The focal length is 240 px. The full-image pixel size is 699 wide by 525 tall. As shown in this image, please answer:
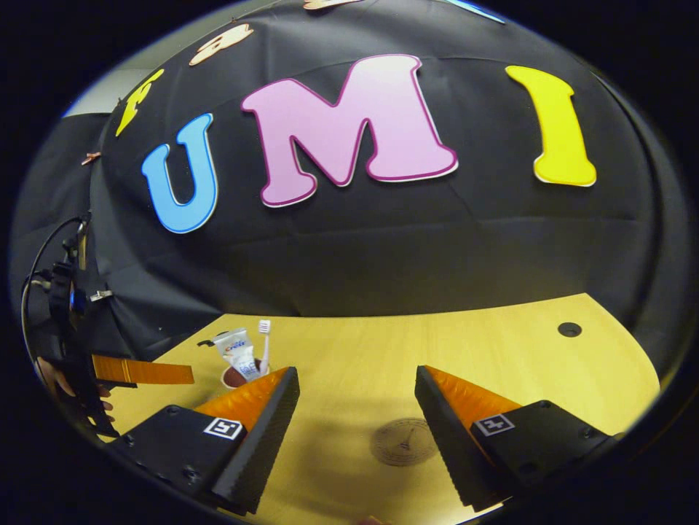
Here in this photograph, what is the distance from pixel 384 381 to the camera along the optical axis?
352 mm

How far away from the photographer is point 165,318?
0.689 meters

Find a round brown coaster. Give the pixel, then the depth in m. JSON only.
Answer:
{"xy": [403, 441], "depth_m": 0.219}

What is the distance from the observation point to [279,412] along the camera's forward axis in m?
0.094

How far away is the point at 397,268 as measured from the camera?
1.464ft

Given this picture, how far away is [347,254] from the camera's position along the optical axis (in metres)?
0.460

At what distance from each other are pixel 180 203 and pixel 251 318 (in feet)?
1.379

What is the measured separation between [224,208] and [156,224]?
1.042ft

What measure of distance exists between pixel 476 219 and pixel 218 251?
1.907 ft

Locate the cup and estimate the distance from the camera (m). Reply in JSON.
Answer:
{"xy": [234, 377], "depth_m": 0.271}

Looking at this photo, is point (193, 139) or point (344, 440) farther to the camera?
point (193, 139)

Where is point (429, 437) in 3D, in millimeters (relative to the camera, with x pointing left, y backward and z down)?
(-108, -211, 261)

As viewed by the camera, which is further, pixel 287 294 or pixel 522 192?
pixel 287 294

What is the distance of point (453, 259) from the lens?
0.406 meters

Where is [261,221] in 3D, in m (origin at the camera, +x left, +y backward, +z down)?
(0.186, -0.464, -0.100)

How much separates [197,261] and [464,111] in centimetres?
74.2

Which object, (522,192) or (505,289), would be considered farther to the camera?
(505,289)

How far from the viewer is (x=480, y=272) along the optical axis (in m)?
0.399

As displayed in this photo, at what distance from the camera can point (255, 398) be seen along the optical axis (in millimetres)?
98
